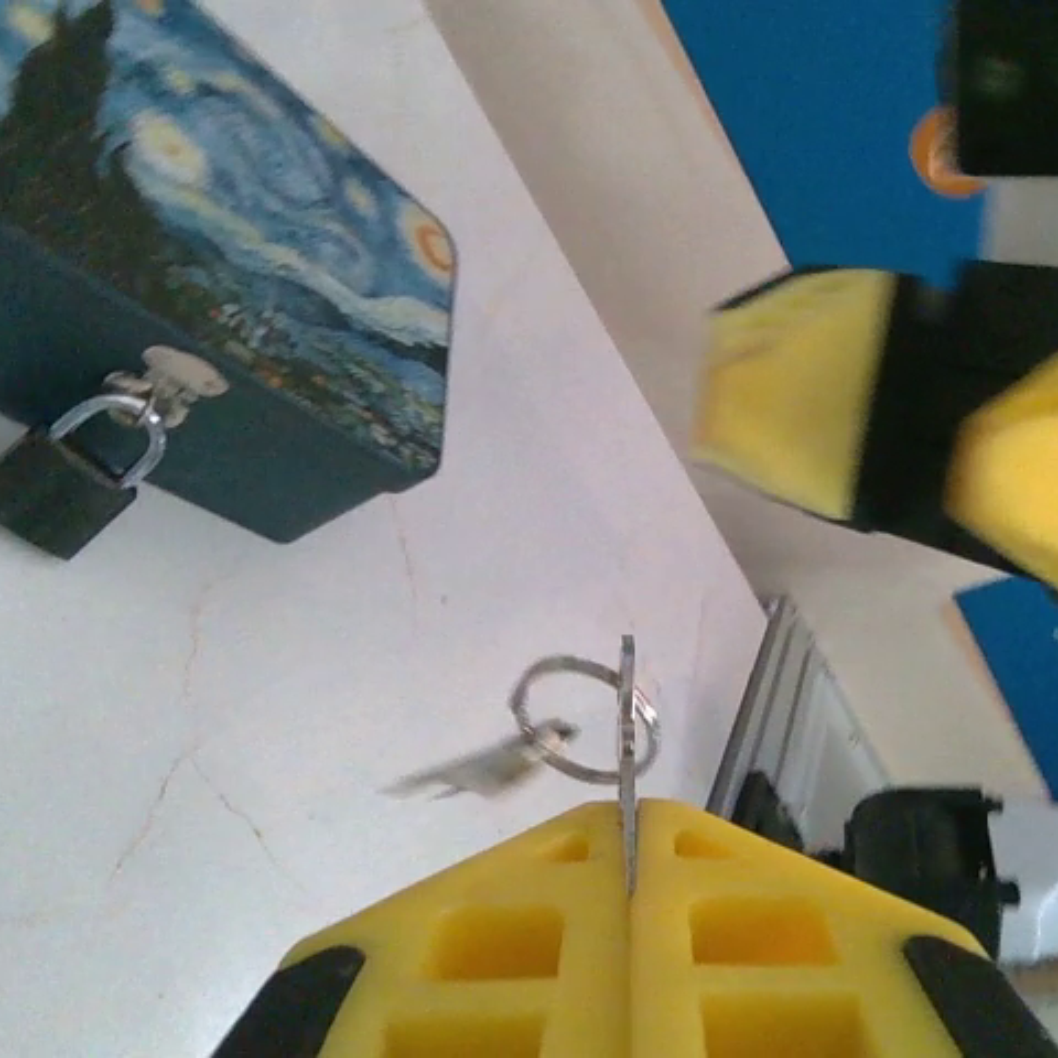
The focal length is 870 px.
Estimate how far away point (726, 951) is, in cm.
7.2
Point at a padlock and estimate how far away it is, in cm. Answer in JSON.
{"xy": [47, 490], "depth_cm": 23.9}
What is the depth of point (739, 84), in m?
0.602
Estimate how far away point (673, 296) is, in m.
0.677
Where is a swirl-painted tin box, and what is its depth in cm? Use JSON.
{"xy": [128, 192], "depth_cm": 23.0}
